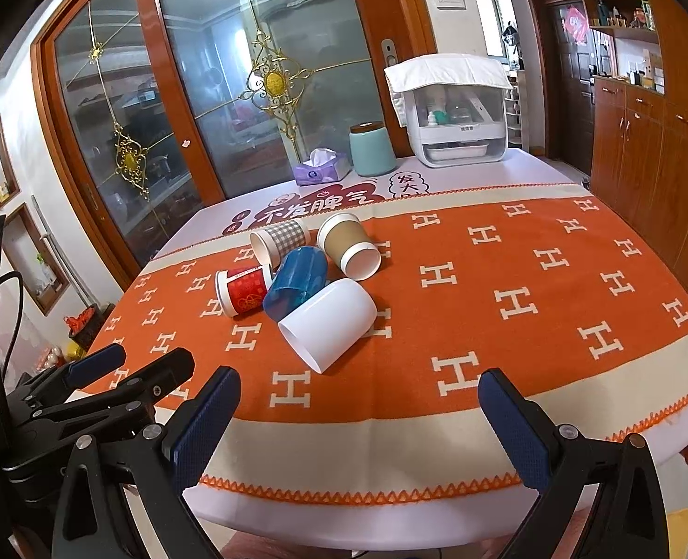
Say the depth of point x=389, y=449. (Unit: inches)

about 9 in

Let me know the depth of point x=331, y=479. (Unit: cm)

about 21 cm

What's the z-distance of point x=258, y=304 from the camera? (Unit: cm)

about 41 cm

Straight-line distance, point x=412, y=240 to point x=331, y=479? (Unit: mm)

about 380 mm

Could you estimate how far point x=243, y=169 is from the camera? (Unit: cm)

about 97 cm

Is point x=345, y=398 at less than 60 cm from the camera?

yes

